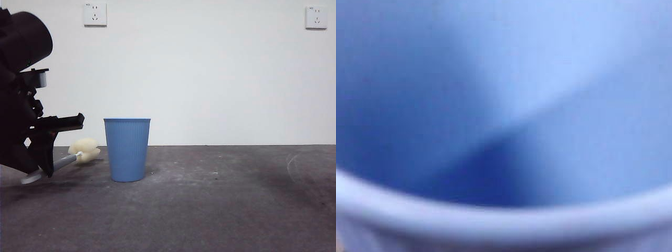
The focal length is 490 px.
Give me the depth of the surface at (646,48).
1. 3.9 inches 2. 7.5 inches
1
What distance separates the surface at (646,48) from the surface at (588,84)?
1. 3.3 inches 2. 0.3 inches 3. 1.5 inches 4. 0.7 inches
4
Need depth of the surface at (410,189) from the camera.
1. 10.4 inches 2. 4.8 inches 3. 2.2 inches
2
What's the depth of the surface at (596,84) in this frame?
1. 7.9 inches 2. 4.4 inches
2
